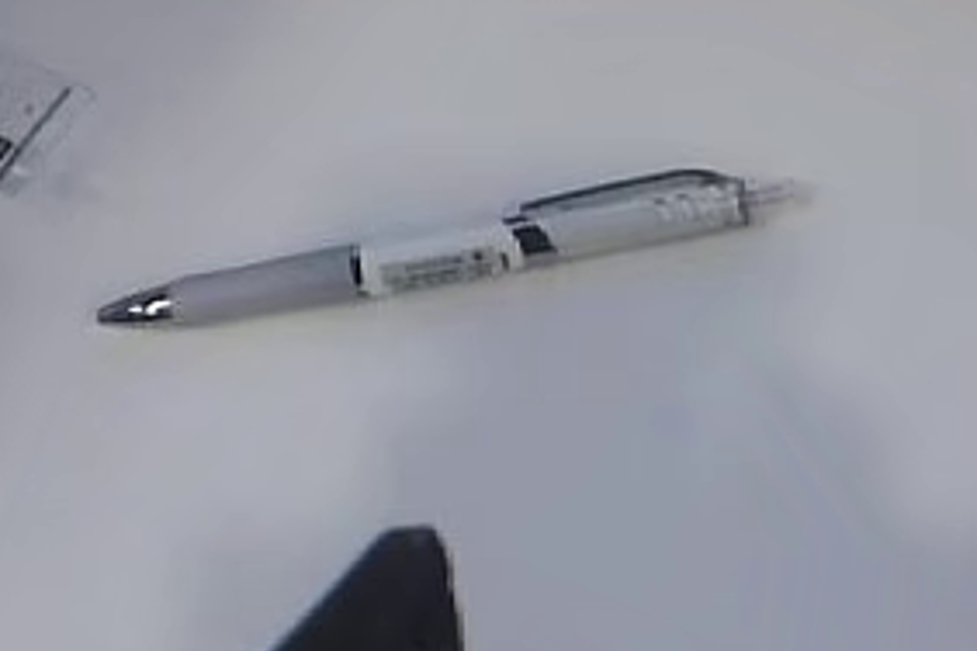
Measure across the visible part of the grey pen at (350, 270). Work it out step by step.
True size ≈ 14.7 cm
Opposite edges: (102, 321), (781, 184)
Size in the image = √((781 − 102)² + (321 − 184)²) = 693 px
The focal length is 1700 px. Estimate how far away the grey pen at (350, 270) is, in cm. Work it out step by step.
Distance from the camera = focal length × true size / size in the image = 1700 × 14.7 / 693 = 36.1 cm
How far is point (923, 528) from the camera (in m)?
0.344
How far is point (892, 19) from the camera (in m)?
0.393
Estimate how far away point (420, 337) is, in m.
0.363
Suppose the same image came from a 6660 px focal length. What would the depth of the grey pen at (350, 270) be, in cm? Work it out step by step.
Distance from the camera = focal length × true size / size in the image = 6660 × 14.7 / 693 = 141.3 cm
